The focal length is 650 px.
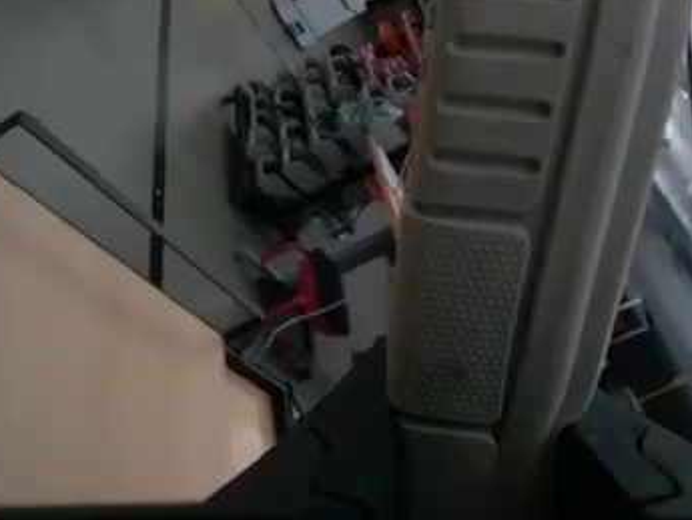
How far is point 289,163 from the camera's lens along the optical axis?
3.04 metres

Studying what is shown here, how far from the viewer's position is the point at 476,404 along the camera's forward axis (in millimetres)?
75

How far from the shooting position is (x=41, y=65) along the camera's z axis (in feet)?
7.71

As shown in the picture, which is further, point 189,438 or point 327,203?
point 327,203

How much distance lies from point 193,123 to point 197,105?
0.16 metres

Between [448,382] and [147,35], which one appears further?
[147,35]

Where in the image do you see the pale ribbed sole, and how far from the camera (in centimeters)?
(538, 199), 6.9 centimeters

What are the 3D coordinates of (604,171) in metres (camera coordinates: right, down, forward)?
(0.027, -0.009, 0.067)

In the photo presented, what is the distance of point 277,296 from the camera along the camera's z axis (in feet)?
9.92

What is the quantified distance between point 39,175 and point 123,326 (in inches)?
74.54

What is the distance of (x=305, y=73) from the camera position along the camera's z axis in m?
3.45

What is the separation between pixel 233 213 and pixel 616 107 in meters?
3.16

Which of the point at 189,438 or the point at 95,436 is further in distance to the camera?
the point at 189,438

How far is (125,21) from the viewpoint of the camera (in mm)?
3072

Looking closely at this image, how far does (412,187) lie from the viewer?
72mm

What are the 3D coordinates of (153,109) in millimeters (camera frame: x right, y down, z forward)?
(-841, -663, 2933)

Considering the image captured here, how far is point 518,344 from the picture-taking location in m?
0.07

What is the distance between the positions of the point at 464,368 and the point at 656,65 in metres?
0.04
